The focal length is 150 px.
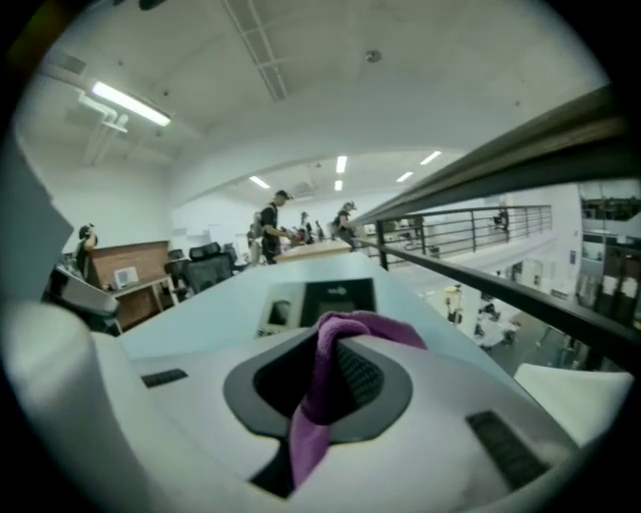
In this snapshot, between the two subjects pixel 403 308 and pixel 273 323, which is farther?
pixel 403 308

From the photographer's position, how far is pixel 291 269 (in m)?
0.818

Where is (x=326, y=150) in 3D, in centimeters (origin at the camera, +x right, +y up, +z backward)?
(8.7, 161.8, -211.5)

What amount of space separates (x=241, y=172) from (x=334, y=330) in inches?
115.44

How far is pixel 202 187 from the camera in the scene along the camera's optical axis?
235.0 centimetres

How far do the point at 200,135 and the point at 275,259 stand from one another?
309.3 centimetres

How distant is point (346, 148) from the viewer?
2.093 meters

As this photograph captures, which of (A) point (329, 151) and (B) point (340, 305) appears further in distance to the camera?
(A) point (329, 151)

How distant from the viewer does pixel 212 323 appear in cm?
31.8

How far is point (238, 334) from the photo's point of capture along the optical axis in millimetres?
270

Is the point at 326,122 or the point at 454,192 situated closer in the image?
the point at 454,192

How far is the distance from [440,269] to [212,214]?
5.012 m

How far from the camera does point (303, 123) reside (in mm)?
1996

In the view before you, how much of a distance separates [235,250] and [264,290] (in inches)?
188.86

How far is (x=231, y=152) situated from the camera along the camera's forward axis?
2.176m

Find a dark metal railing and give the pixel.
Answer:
(470, 225)

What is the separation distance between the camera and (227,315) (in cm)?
35.8

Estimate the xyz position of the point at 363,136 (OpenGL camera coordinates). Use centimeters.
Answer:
(67.9, 186.0, -201.2)
